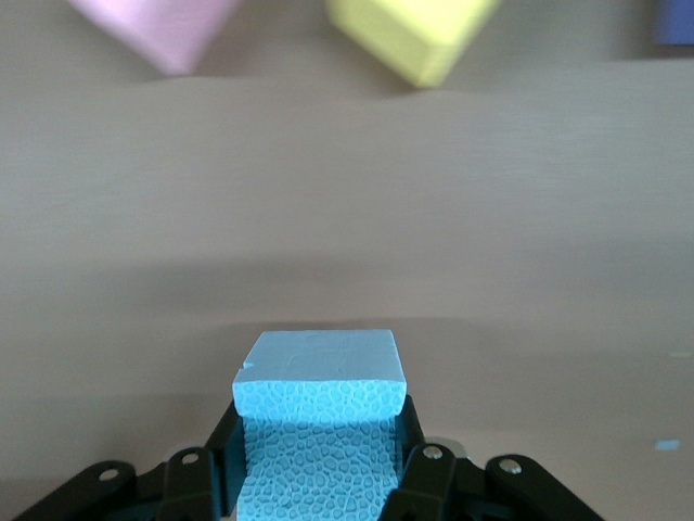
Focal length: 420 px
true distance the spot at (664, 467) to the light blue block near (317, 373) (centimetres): 24.2
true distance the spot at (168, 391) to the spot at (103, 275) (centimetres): 8.1
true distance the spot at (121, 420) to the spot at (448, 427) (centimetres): 20.3
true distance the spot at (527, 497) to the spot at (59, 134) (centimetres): 28.9
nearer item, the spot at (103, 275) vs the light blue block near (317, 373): light blue block near (317, 373)
